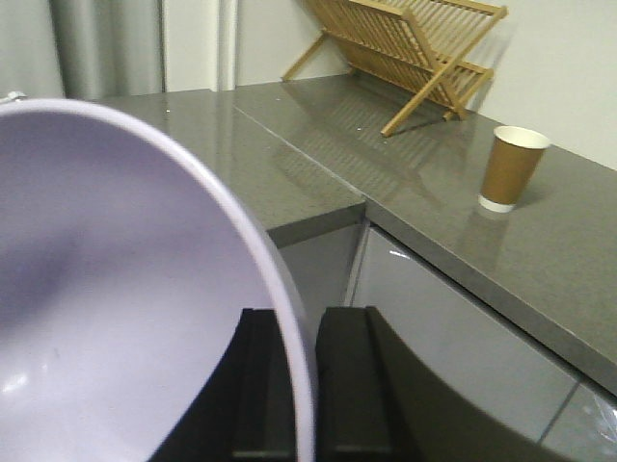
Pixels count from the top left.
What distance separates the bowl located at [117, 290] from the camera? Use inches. 6.0
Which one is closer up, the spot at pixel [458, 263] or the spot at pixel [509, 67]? spot at pixel [458, 263]
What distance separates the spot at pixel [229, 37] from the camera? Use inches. 47.1
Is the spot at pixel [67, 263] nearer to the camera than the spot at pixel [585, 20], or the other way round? spot at pixel [67, 263]
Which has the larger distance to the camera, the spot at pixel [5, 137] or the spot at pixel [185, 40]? spot at pixel [185, 40]
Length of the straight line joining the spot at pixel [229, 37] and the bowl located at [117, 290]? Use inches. 45.3
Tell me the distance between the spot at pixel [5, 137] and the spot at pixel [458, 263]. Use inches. 26.5
